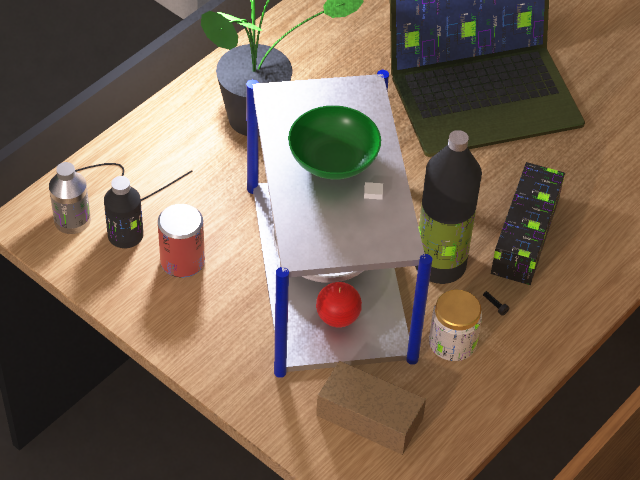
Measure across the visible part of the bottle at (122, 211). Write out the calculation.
Real size ≈ 6.1 cm
Edges: (105, 213), (141, 210)
Apparent size = √((141 - 105)² + (213 - 210)²) = 36 px
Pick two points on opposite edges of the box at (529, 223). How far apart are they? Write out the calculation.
Real size ≈ 7.3 cm
Edges: (507, 216), (548, 230)
Apparent size = √((548 - 507)² + (230 - 216)²) = 43 px
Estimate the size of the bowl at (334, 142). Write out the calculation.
Real size ≈ 14.2 cm
Edges: (288, 142), (380, 142)
Apparent size = 380 - 288 = 92 px
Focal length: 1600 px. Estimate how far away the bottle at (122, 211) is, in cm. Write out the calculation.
Depth = focal length · real size / apparent size = 1600 · 6.1 / 36 = 271.1 cm
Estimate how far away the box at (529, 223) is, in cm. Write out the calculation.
Depth = focal length · real size / apparent size = 1600 · 7.3 / 43 = 271.6 cm
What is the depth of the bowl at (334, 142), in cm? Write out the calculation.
Depth = focal length · real size / apparent size = 1600 · 14.2 / 92 = 247.0 cm
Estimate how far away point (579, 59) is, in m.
3.007
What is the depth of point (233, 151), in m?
2.833
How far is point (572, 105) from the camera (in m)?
2.914
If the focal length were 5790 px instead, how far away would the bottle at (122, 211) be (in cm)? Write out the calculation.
Depth = focal length · real size / apparent size = 5790 · 6.1 / 36 = 981.1 cm
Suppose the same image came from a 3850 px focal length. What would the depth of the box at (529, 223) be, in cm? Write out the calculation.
Depth = focal length · real size / apparent size = 3850 · 7.3 / 43 = 653.6 cm
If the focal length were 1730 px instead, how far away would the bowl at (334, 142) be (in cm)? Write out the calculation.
Depth = focal length · real size / apparent size = 1730 · 14.2 / 92 = 267.0 cm
